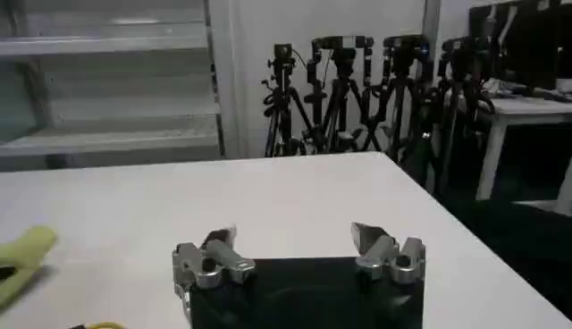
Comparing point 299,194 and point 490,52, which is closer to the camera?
point 299,194

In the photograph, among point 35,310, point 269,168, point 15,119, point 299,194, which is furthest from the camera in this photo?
point 15,119

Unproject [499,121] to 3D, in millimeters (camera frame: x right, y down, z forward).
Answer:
(883, -206, 1234)

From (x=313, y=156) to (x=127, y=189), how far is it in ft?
1.370

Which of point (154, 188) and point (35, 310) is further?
point (154, 188)

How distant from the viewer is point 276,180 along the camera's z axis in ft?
2.022

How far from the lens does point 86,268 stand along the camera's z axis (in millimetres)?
380

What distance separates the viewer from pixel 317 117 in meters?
1.297

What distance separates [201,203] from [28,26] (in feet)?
4.911

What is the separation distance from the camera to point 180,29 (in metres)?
1.405

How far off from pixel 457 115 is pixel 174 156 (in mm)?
1375

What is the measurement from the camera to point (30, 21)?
1339 millimetres

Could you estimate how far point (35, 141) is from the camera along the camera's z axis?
1.200 metres

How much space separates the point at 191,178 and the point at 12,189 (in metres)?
0.374

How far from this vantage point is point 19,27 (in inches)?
52.31

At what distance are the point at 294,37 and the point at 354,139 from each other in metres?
0.668

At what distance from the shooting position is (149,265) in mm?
381

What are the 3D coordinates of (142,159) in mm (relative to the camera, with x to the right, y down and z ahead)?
(-762, -55, 1528)

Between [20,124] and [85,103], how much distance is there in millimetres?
272

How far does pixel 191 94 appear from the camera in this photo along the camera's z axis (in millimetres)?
1485

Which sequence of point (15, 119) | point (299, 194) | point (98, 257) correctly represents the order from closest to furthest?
point (98, 257)
point (299, 194)
point (15, 119)

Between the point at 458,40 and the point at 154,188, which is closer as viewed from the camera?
the point at 154,188

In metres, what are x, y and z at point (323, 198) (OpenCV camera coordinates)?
(0.062, 0.050, 0.538)
